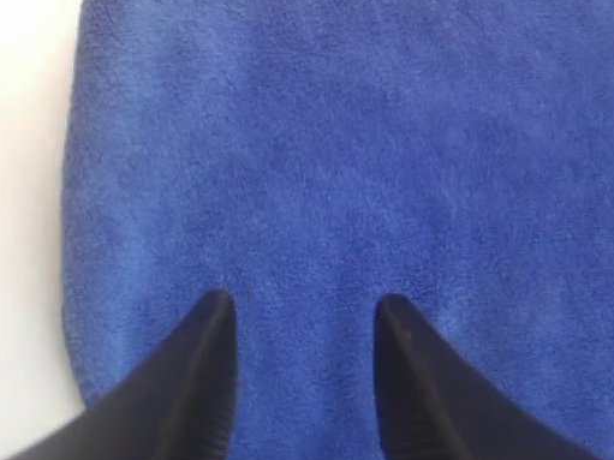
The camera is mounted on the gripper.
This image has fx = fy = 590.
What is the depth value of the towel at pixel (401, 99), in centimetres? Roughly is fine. 19
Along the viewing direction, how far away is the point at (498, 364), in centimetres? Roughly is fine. 18
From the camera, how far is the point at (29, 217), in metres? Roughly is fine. 0.18
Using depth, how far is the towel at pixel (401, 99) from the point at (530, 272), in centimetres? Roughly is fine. 7
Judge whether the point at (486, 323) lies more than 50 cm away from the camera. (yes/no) No.
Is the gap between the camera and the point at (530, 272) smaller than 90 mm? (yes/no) No.
